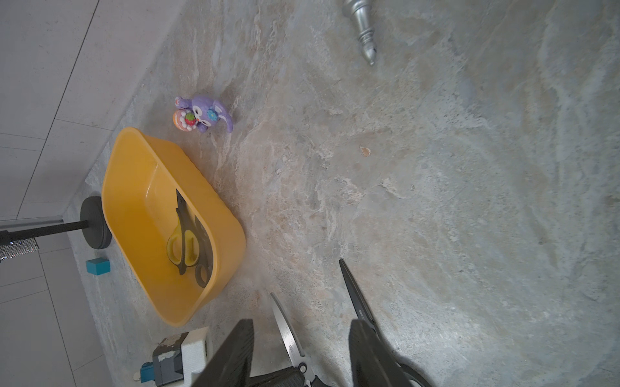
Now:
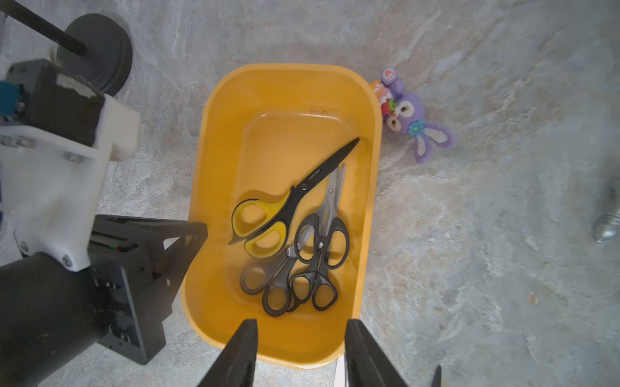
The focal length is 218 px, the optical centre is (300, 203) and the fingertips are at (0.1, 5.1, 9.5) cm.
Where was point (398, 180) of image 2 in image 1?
[238, 151]
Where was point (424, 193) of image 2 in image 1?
[255, 145]
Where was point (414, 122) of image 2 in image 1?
[207, 112]
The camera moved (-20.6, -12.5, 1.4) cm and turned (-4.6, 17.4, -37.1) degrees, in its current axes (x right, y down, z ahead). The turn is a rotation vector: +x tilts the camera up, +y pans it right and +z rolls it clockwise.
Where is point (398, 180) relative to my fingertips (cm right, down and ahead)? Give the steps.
Match in image 1: (238, 151)
Lens distortion: small
Without the rotation = (238, 151) rotated by (4.6, -17.4, 37.1) degrees = (219, 72)
Disparity in x = 219 − 398 = -179 px
Pixels from centre = 219 − 300 = -81 px
Depth = (focal length × move right − pixels from centre × move ahead) / disparity = (218 × (-20.6) − (-81) × 1.4) / (-179) = (-4490.8 − (-113.4)) / (-179) = -4377.4 / (-179) = 24.5 cm
Right of the camera = (x − centre x) × depth / focal length = (398 − 300) × 24.5 / 218 = 11.0 cm
Down from the camera = (y − centre y) × depth / focal length = (180 − 203) × 24.5 / 218 = -2.6 cm
Offset = (right, down, depth) − fingertips = (11.0, -2.6, 24.5) − (0.1, 5.1, 9.5) = (10.9, -7.7, 15.0) cm
Between the fingers? no
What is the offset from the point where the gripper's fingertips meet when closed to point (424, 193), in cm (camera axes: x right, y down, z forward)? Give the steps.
Match in image 1: (255, 145)
Lens distortion: small
Without the rotation = (255, 145) rotated by (4.6, -17.4, 37.1) degrees = (240, 81)
Disparity in x = 240 − 424 = -184 px
Pixels from centre = 240 − 300 = -60 px
Depth = (focal length × move right − pixels from centre × move ahead) / disparity = (218 × (-20.6) − (-60) × 1.4) / (-184) = (-4490.8 − (-84)) / (-184) = -4406.8 / (-184) = 23.9 cm
Right of the camera = (x − centre x) × depth / focal length = (424 − 300) × 23.9 / 218 = 13.6 cm
Down from the camera = (y − centre y) × depth / focal length = (193 − 203) × 23.9 / 218 = -1.1 cm
Offset = (right, down, depth) − fingertips = (13.6, -1.1, 23.9) − (0.1, 5.1, 9.5) = (13.5, -6.2, 14.4) cm
Between the fingers? no
